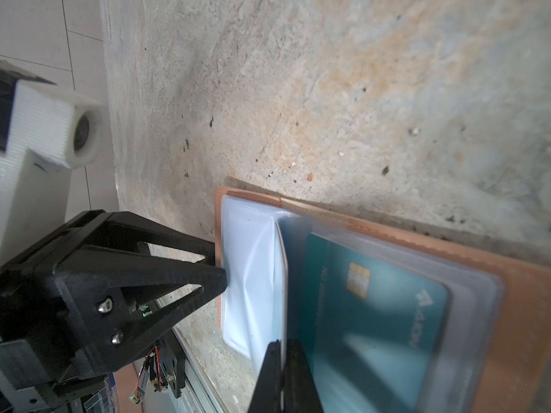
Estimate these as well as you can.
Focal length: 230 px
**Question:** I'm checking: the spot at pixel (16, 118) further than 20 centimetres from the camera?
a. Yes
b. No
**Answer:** b.

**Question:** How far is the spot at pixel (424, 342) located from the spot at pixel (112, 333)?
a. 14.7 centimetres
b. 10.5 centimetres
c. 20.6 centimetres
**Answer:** a.

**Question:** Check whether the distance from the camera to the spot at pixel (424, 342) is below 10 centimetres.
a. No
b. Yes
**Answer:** b.

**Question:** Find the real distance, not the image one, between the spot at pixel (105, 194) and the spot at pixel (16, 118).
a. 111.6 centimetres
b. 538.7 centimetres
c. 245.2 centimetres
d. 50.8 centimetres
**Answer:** d.

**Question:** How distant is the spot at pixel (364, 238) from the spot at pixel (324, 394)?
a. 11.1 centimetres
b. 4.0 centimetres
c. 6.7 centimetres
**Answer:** c.

